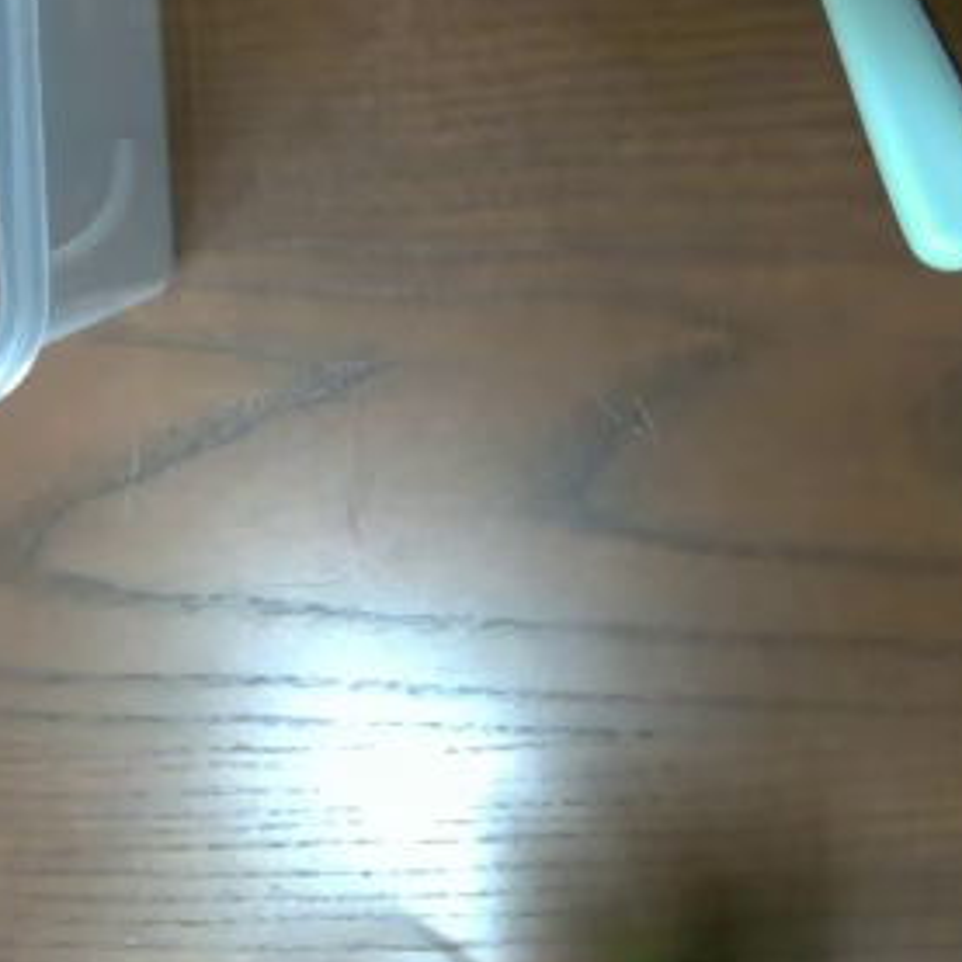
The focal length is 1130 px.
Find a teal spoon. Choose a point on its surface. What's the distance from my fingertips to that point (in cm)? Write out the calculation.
Where the fingertips would meet: at (445, 950), depth: about 9.5 cm
Teal spoon: at (932, 154), depth: about 23.1 cm
Forward = object depth - fingertip depth = 23.1 - 9.5 = 13.6 cm
Right of the fingertips: about 10.0 cm
Down from the fingertips: about -11.4 cm
Distance = sqrt(forward^2 + right^2 + down^2) = sqrt(13.6^2 + 10.0^2 + (-11.4)^2) = 20.4 cm
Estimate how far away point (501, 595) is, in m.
0.27
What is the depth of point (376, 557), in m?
0.28
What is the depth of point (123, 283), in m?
0.24
